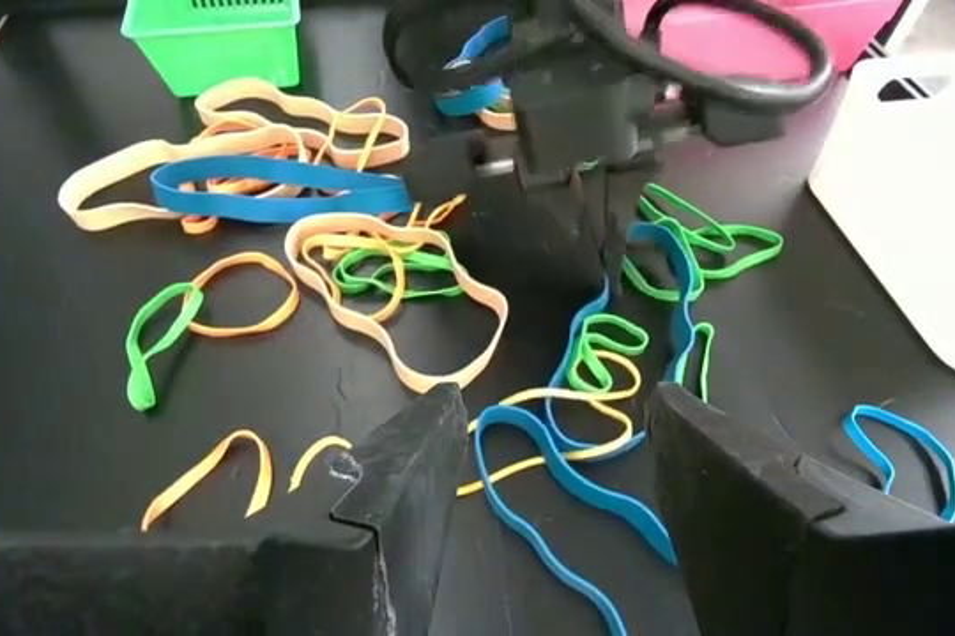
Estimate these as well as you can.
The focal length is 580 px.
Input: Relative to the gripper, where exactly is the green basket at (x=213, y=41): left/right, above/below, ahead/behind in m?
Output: left: 0.214 m, up: 0.093 m and forward: 0.334 m
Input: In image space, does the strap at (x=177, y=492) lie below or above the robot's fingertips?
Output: below
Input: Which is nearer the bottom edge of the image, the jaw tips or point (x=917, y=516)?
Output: point (x=917, y=516)
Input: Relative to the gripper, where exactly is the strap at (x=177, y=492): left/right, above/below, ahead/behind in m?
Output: left: 0.157 m, down: 0.106 m and forward: 0.111 m
